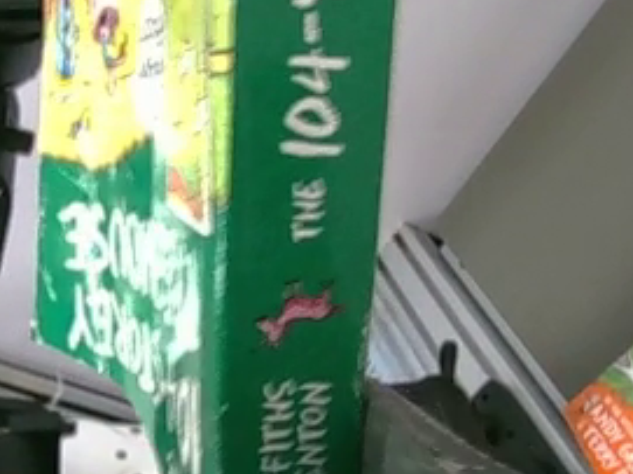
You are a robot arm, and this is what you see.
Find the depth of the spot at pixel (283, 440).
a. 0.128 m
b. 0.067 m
a
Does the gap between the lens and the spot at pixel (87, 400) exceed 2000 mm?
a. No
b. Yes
a
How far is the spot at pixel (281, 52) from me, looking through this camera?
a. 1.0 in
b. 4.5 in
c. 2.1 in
b
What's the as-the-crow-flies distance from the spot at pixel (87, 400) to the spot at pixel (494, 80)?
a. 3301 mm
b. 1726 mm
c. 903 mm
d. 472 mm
d
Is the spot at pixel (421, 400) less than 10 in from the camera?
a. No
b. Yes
a
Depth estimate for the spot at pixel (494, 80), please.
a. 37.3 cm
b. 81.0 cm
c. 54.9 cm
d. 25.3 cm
b
